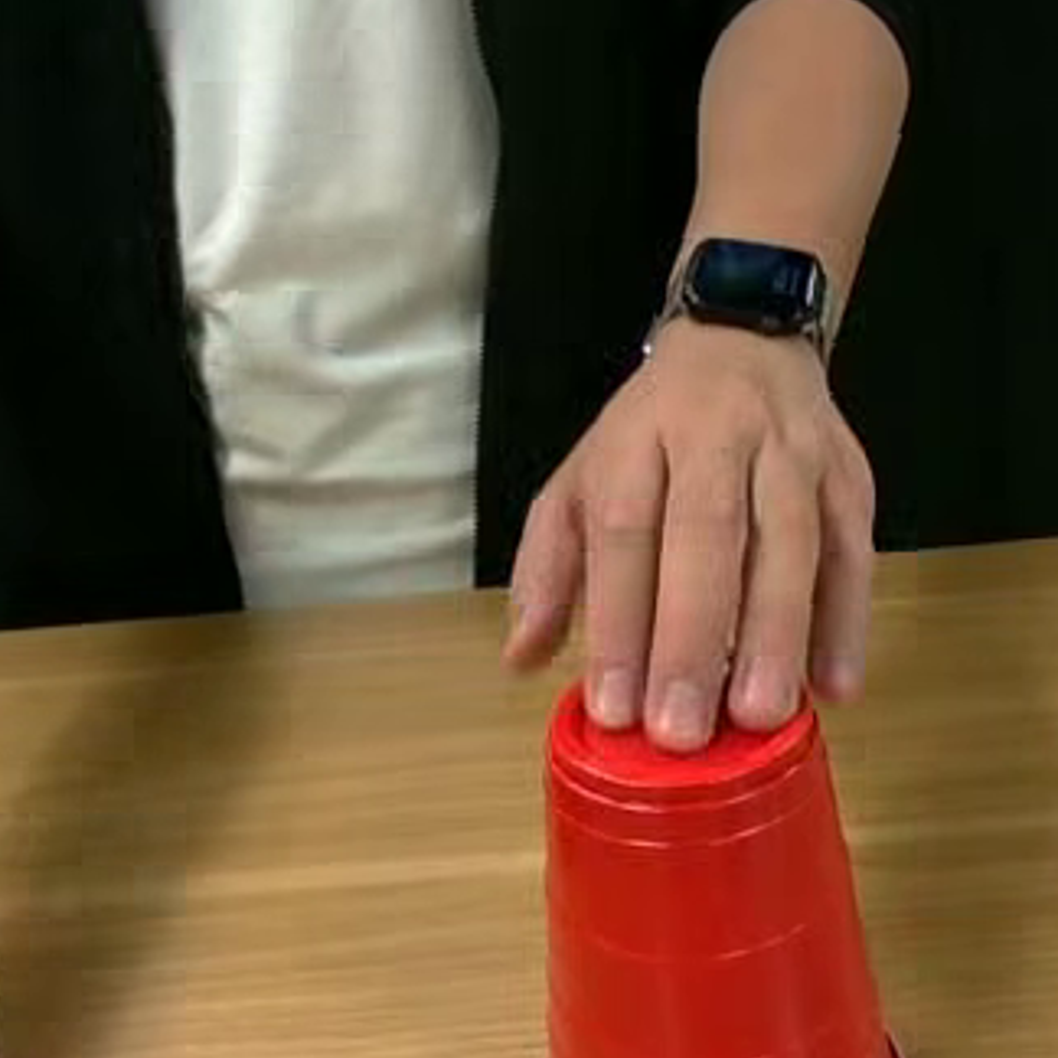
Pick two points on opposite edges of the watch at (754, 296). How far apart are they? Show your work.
Real span: about 4.9 cm
Edge pixels: (670, 292), (833, 301)
Apparent span = sqrt((833 - 670)^2 + (301 - 292)^2) = 163 px
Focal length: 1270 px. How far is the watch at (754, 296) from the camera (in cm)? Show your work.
Depth = focal length * real span / apparent span = 1270 * 4.9 / 163 = 38.2 cm
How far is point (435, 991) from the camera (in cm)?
38.0
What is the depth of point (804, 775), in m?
0.276
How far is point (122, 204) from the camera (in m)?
0.613
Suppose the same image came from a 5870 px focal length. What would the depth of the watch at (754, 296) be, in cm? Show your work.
Depth = focal length * real span / apparent span = 5870 * 4.9 / 163 = 176.5 cm
